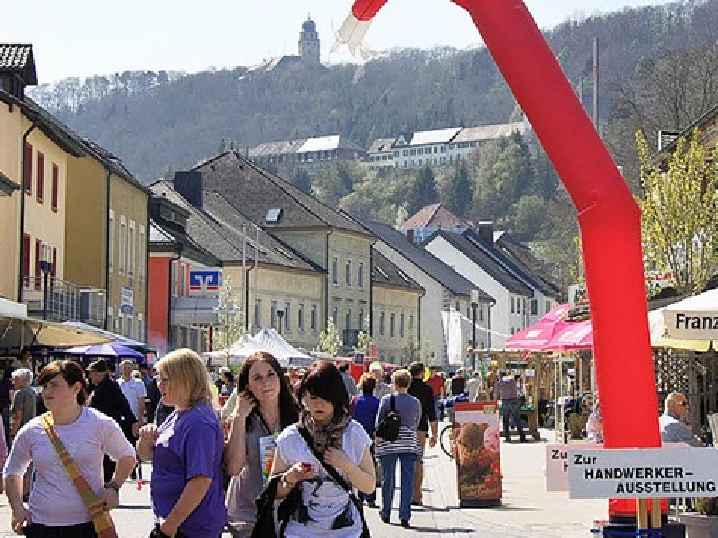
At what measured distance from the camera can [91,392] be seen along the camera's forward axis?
65.7 feet

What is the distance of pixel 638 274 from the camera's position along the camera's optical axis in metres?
9.49

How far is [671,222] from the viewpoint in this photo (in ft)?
97.5

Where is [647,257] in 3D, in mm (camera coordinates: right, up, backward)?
(5009, 197, -30182)

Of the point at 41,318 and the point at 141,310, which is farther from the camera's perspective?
the point at 141,310

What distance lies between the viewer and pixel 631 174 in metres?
64.5

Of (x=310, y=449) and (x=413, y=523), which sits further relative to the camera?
(x=413, y=523)

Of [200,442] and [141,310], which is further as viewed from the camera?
[141,310]

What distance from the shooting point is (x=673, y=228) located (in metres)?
29.7

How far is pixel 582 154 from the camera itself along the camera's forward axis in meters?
9.55

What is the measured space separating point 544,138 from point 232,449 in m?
2.46

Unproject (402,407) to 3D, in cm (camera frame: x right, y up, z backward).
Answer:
(49, -155, -1957)

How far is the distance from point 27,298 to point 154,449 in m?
38.6

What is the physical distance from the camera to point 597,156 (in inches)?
378

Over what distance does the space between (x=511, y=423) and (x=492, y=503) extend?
80.0ft

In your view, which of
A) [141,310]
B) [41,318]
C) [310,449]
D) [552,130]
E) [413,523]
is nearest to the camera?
[310,449]

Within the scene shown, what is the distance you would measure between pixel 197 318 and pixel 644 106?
20.6 m

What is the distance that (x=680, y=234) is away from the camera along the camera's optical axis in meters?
29.7

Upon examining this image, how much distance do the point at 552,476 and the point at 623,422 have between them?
0.80m

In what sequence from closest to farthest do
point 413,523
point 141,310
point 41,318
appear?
point 413,523, point 41,318, point 141,310

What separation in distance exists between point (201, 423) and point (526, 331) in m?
31.2

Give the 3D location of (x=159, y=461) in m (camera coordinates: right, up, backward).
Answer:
(-0.93, -0.90, -8.21)

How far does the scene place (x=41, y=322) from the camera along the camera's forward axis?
33.8 m
